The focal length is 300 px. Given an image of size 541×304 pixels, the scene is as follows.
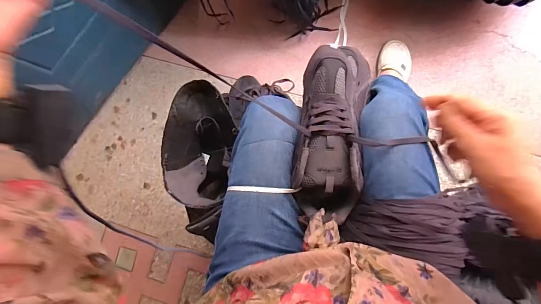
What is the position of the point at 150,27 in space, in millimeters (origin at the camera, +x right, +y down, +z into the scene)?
(-356, -371, 903)

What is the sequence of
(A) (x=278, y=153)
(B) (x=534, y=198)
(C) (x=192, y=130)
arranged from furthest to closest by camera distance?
(C) (x=192, y=130) → (A) (x=278, y=153) → (B) (x=534, y=198)

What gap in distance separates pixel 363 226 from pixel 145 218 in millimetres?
747

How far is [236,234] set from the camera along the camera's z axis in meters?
0.447

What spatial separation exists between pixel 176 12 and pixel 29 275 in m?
0.893

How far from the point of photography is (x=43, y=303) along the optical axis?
23.1 centimetres

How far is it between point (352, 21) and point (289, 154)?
61.8cm

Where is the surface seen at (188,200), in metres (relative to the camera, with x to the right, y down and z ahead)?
(-0.154, 0.091, 0.575)

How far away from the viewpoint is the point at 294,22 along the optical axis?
0.915m

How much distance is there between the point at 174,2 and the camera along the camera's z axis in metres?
0.925

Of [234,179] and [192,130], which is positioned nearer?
[234,179]

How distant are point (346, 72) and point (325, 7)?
554 mm

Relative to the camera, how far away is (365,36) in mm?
884

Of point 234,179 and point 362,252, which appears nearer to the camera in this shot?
point 362,252

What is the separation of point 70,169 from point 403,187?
3.223 ft

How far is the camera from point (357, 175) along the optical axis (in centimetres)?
41.4

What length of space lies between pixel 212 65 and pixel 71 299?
0.782 meters

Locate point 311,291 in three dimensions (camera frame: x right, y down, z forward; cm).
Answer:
(3.8, 13.0, 28.3)

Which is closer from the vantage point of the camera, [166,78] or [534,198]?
[534,198]

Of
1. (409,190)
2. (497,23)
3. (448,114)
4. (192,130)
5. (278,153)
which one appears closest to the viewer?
(448,114)

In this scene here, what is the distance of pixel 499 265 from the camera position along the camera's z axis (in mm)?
277

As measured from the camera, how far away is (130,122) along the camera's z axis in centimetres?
97.5

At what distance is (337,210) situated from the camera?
1.499ft
